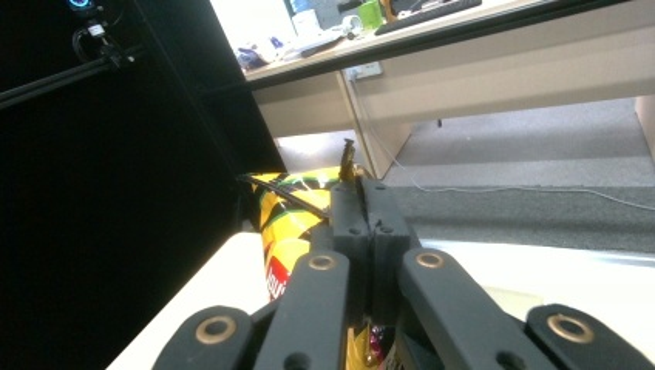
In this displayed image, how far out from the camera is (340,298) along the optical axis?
62mm

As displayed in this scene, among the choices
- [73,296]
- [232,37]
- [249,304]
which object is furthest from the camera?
[232,37]

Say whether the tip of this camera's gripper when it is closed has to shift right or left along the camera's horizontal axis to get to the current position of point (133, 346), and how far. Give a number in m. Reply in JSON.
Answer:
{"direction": "left", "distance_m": 0.302}

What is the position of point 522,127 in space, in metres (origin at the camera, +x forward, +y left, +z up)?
(1.795, -1.052, 0.315)

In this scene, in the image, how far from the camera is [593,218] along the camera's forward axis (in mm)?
1178

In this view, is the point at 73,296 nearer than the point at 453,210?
Yes

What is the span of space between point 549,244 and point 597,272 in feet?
3.075

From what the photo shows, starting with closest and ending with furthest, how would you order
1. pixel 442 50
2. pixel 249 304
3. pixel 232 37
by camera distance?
pixel 249 304 → pixel 442 50 → pixel 232 37

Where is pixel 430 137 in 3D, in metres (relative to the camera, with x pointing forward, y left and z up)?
(2.032, -0.622, 0.289)

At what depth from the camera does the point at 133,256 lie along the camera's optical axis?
123.1cm

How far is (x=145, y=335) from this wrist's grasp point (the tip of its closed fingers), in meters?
0.545

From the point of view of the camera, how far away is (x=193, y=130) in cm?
141.8

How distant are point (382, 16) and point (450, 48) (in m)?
0.419

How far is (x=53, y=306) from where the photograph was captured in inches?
40.64

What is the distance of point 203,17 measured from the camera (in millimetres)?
1165

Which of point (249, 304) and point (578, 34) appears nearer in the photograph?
point (249, 304)

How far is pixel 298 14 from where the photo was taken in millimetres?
4370

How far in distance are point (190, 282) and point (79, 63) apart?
38.56 inches

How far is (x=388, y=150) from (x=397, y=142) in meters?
0.141

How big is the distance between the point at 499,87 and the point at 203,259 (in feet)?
4.627

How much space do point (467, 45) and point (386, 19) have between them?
444mm

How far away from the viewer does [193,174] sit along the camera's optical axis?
56.37 inches

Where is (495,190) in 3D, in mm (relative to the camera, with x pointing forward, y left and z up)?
(1465, -734, -21)

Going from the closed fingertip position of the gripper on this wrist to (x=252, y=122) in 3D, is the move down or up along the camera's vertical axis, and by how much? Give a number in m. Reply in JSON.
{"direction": "up", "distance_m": 0.262}

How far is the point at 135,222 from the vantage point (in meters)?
1.236

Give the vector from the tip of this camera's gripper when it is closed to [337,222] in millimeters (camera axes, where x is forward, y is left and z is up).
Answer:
(-23, 6, -3)
